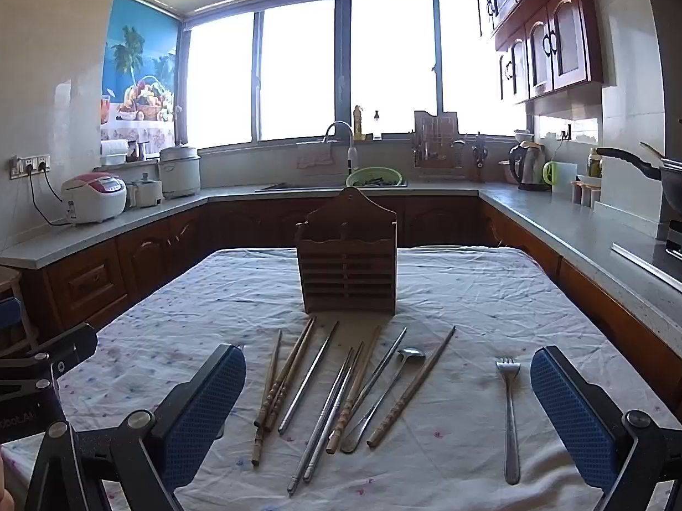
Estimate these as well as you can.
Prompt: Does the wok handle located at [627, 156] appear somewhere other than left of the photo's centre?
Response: yes

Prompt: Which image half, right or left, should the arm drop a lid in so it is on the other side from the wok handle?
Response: left

